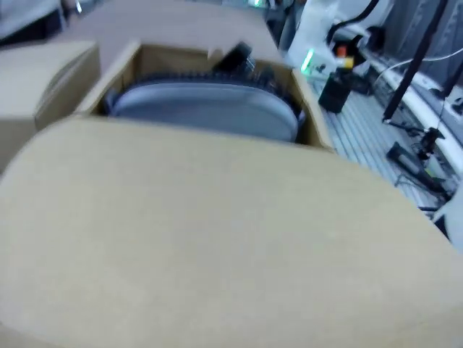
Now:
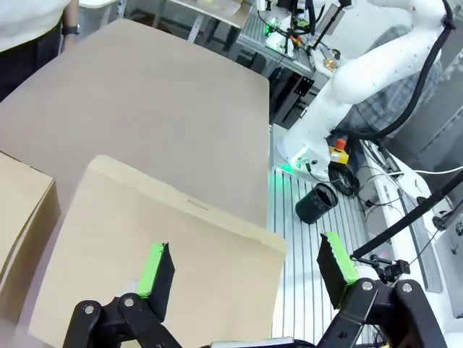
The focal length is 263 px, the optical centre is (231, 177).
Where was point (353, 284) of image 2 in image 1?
on the gripper
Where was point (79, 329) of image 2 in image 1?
on the gripper
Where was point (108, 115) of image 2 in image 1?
[132, 35]
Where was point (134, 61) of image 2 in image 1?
[145, 10]
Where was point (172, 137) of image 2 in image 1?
[191, 41]
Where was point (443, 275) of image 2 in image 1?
out of view
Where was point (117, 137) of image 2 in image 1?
hidden
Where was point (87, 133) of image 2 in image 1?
[117, 45]
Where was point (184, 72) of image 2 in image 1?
[190, 12]
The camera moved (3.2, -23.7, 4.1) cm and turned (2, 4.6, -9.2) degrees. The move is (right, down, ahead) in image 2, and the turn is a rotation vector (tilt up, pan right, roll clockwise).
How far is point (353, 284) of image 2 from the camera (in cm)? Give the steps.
In image 1: it moves with the camera, so can't triangulate
Depth ≈ 9.2 cm
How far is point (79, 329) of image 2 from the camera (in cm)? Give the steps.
In image 1: it moves with the camera, so can't triangulate
Depth ≈ 7.1 cm
